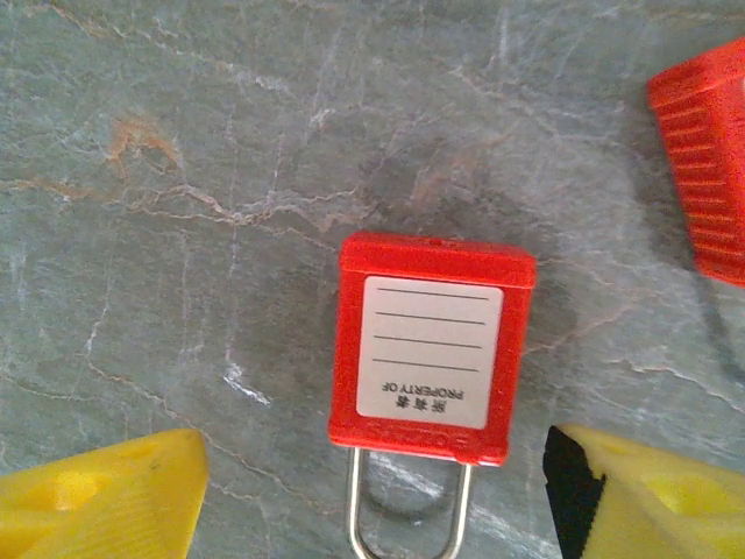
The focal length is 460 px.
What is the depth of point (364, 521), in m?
0.125
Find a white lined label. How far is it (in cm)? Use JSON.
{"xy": [427, 344], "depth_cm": 9.4}
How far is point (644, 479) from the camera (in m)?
0.068
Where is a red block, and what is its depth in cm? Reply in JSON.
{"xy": [696, 98], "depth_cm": 8.2}
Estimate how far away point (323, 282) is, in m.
0.113
